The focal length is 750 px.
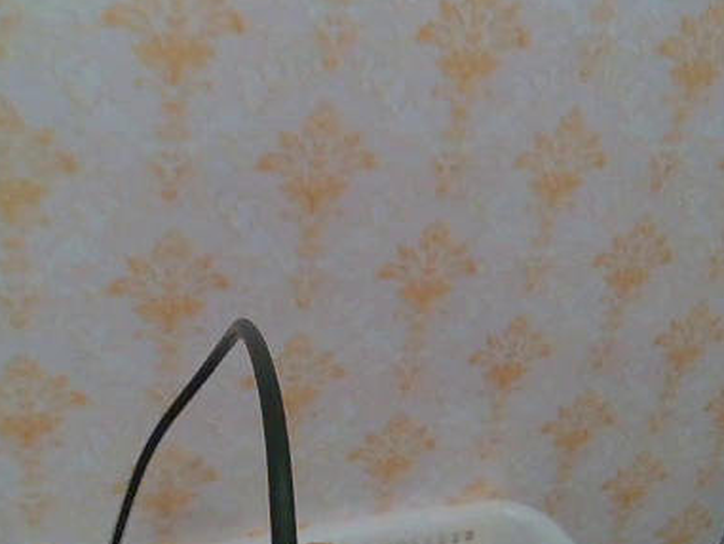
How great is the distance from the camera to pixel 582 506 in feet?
1.868

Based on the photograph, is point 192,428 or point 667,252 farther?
point 667,252

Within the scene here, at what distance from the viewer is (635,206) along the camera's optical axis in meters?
0.459

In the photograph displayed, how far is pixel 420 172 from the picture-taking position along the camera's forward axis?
0.392 metres

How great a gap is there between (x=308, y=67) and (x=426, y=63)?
0.195 feet

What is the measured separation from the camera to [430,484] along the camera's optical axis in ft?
1.625

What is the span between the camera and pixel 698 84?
437mm

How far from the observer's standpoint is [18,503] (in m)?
0.377

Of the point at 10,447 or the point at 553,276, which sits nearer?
the point at 10,447

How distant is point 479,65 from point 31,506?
1.074ft

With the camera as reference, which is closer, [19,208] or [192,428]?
[19,208]

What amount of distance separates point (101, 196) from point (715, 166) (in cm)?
35.6

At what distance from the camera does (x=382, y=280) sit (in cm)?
41.2

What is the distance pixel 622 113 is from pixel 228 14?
22.5 cm

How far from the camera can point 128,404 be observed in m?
0.380

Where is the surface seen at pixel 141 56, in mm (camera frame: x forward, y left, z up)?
(313, 93, 91)

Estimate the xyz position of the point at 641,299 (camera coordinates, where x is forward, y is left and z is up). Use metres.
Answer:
(0.496, -0.177, -0.018)
